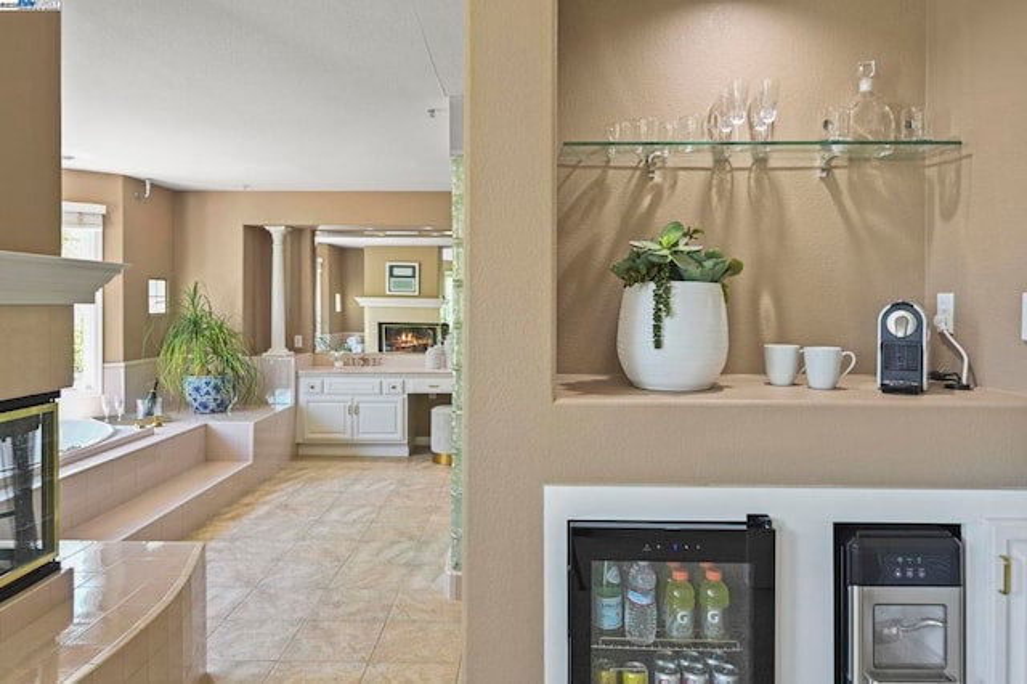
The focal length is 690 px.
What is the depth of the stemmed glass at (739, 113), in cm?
171.7
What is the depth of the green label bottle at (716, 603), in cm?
136.1
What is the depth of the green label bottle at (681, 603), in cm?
136.6
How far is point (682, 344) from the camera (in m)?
1.473
